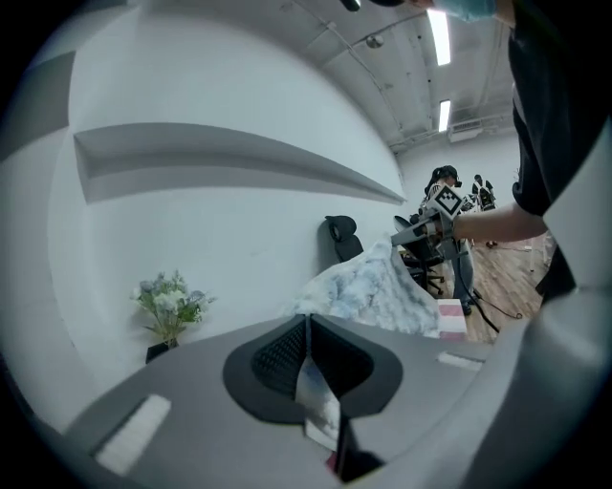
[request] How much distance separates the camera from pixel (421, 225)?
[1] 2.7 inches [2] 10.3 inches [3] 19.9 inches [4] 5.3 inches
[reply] [2] 10.3 inches
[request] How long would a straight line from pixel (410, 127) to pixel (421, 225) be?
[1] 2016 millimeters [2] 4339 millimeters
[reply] [2] 4339 millimeters
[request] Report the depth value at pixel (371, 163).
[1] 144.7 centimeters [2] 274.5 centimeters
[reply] [1] 144.7 centimeters
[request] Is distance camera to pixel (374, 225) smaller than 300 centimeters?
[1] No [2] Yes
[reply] [2] Yes
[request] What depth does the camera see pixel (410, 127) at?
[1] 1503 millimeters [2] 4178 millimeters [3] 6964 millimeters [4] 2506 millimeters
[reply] [4] 2506 millimeters
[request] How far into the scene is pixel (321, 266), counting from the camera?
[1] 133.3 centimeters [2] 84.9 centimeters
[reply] [2] 84.9 centimeters
